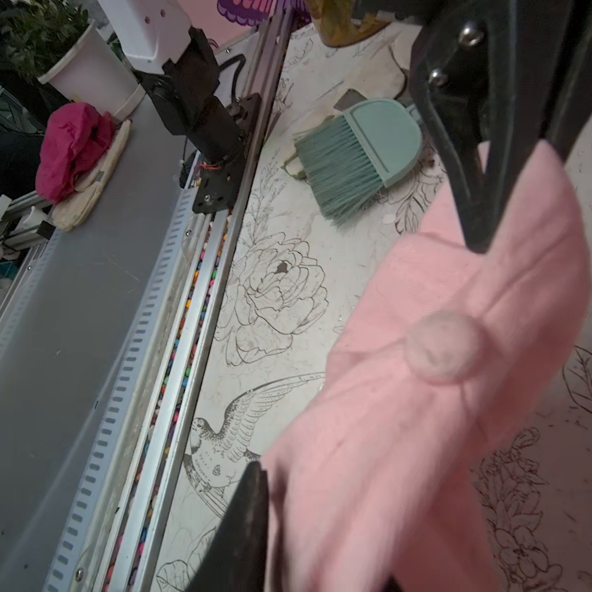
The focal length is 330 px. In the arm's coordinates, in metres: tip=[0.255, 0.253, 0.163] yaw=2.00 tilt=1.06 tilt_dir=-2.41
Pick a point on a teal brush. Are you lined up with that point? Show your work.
Teal brush: pixel (358, 153)
Going straight down, the gripper lands at: (403, 490)
Gap right in the picture ≈ 0.004 m
Gap up in the picture ≈ 0.275 m
Picture right, in the arm's axes = (cos(yaw), sin(yaw)) = (cos(2.00), sin(2.00)) = (-0.416, 0.909)
Picture up, in the arm's axes = (-sin(yaw), cos(yaw)) = (-0.909, -0.416)
Move = gap right · picture right + gap up · picture up = 0.004 · (-0.416, 0.909) + 0.275 · (-0.909, -0.416) = (-0.252, -0.111) m
New position = tip + move = (0.255, 0.253) + (-0.252, -0.111) = (0.003, 0.142) m
Length of the move = √((-0.252)² + (-0.111)²) = 0.275 m
Lined up (within 0.02 m)? 0.275 ≥ 0.02, so no
